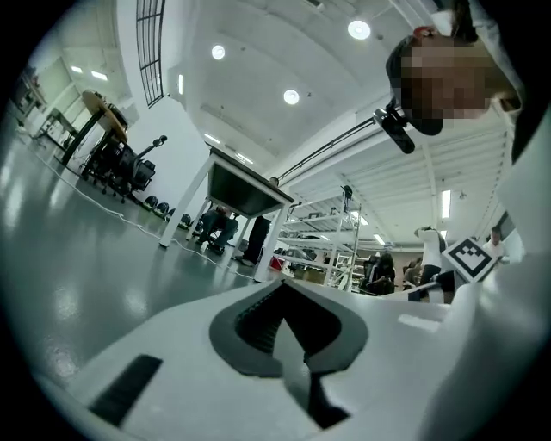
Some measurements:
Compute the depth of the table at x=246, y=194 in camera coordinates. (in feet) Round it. 4 feet
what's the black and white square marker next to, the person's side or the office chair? the person's side
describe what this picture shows A fisheye view from a gripper in a bright workshop-like room with a green-grey floor, a white-legged table, metal shelving, office chairs and a person with a blurred face at the upper right.
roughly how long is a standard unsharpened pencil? A standard unsharpened pencil is about 19 cm long.
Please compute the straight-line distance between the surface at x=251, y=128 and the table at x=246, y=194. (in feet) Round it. 20 feet
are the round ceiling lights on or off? on
